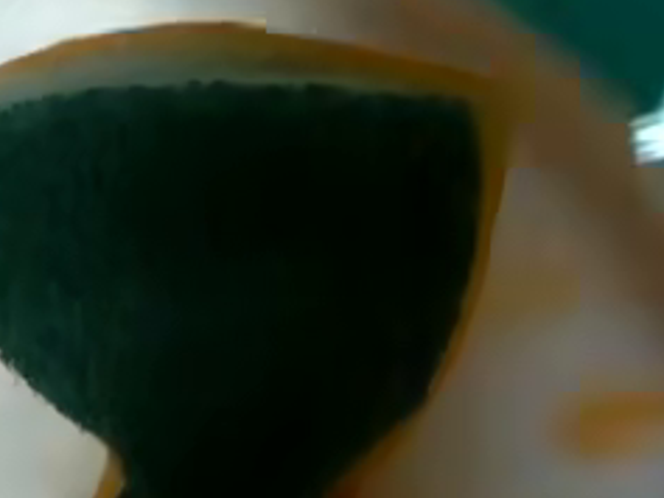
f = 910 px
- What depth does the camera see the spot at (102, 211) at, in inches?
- That's 2.8 in.
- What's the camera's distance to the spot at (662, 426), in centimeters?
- Close to 11.0 cm.
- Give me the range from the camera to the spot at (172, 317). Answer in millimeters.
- It's about 73 mm away.
